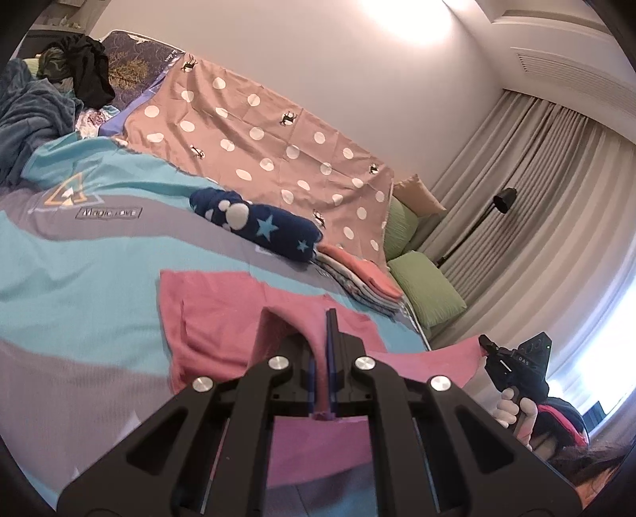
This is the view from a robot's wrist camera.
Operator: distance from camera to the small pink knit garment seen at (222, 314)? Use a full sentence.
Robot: The camera is separated from the small pink knit garment seen at (222, 314) by 0.32 m.
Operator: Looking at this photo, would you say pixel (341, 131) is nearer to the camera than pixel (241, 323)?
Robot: No.
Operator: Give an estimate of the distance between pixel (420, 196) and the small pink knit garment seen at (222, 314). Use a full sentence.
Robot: Pixel (420, 196) and the small pink knit garment seen at (222, 314) sit about 1.55 m from each other.
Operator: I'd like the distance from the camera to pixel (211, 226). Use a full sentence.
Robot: The photo places pixel (211, 226) at a depth of 0.50 m.
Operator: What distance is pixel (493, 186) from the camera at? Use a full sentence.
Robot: The camera sees pixel (493, 186) at a depth of 1.35 m.
